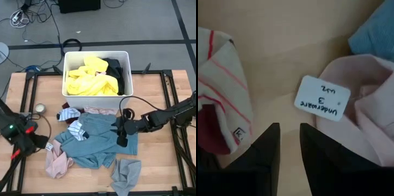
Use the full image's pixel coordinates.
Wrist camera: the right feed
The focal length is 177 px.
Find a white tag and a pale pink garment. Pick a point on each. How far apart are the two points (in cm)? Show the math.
White tag: at (322, 98), depth: about 17.7 cm
Pale pink garment: at (387, 109), depth: about 15.2 cm
Difference in the image plane: about 5.1 cm
Depth difference = 17.7 - 15.2 = 2.5 cm
Distance = sqrt(difference in the image plane^2 + depth difference^2) = sqrt(5.1^2 + 2.5^2) = 5.7 cm
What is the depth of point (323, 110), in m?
0.178
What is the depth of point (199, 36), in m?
0.136
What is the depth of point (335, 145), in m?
0.075
